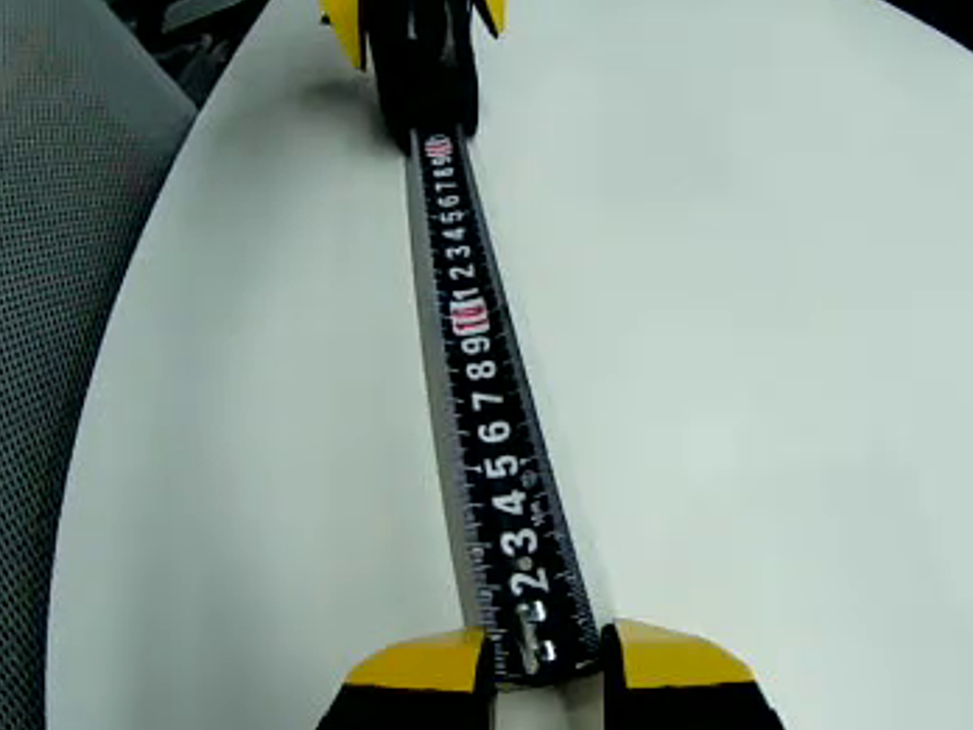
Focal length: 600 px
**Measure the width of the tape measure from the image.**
roughly 2.5 cm

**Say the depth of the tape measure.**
Roughly 13.6 cm.

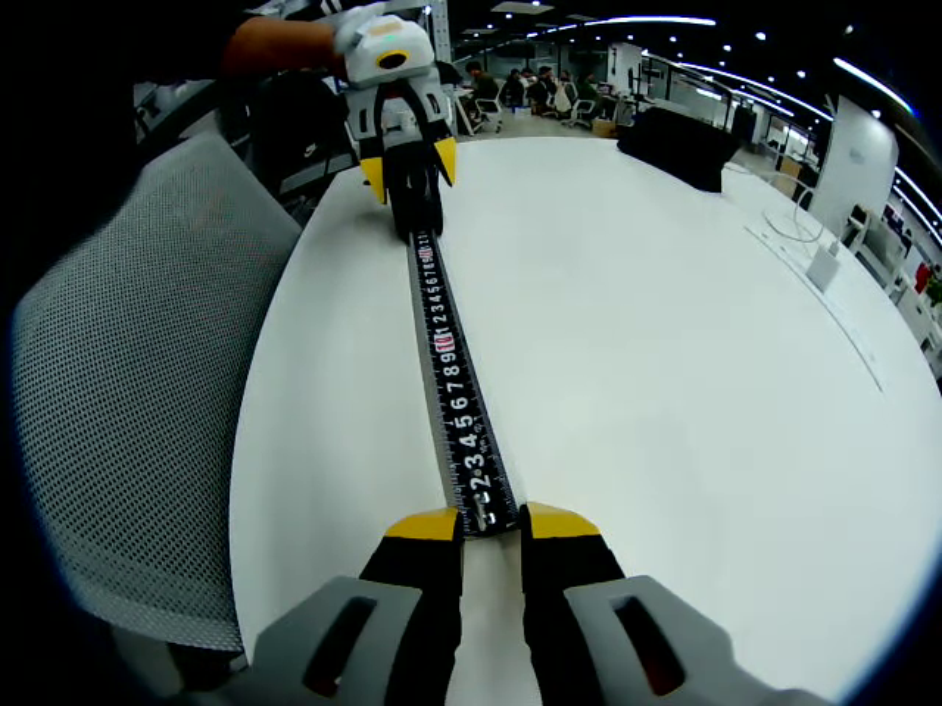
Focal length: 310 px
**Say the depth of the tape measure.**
Roughly 13.6 cm.

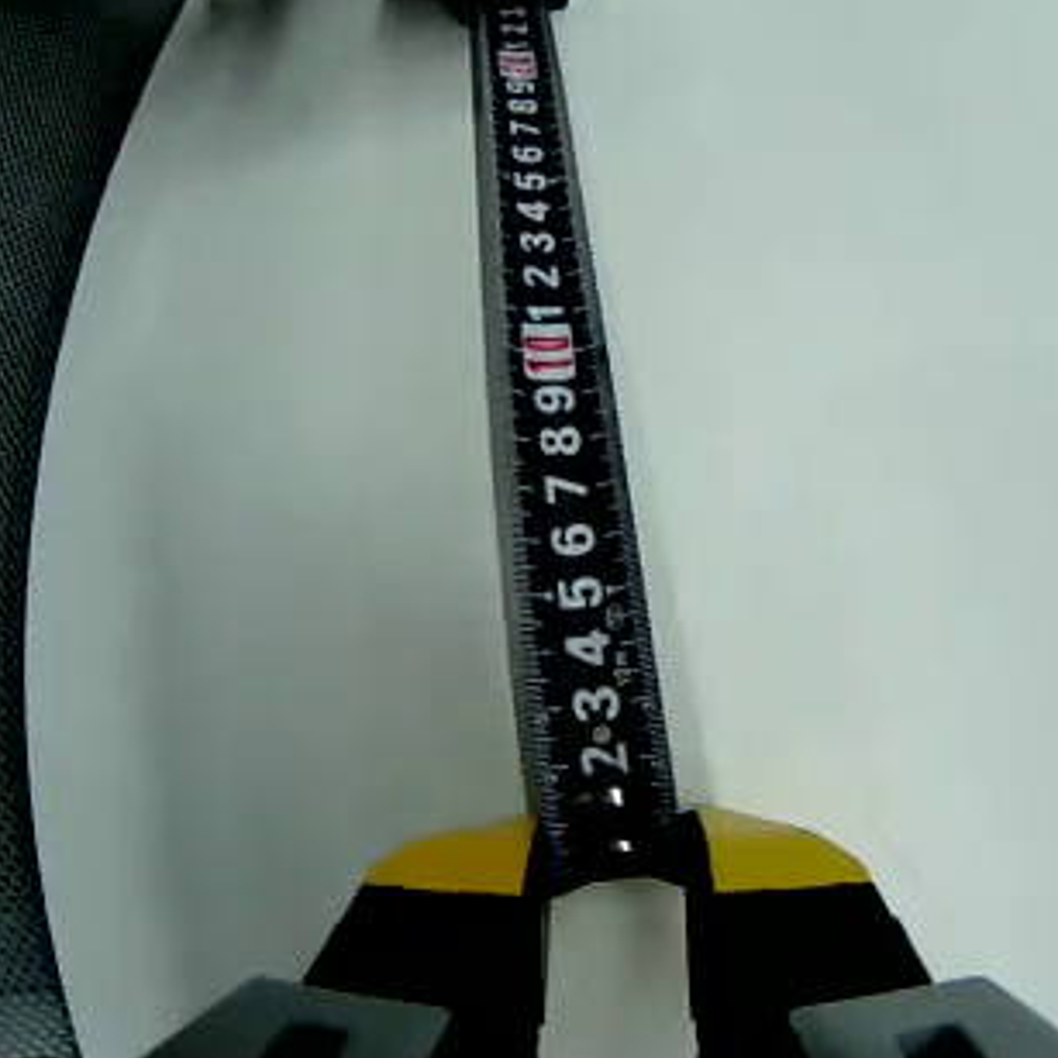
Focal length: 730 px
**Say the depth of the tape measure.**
Roughly 12.2 cm.

